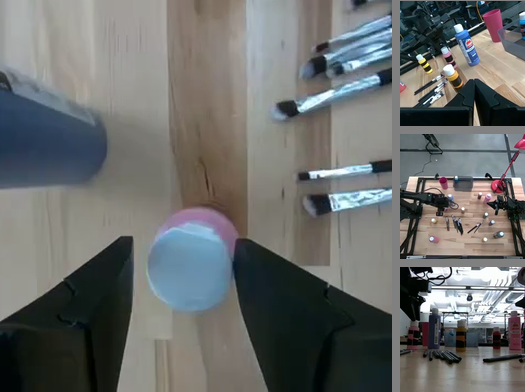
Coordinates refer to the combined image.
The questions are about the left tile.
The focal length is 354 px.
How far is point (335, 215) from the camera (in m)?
0.191
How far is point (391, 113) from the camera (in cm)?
18.4
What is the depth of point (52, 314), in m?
0.062
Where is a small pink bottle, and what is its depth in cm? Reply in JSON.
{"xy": [190, 261], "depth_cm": 10.6}
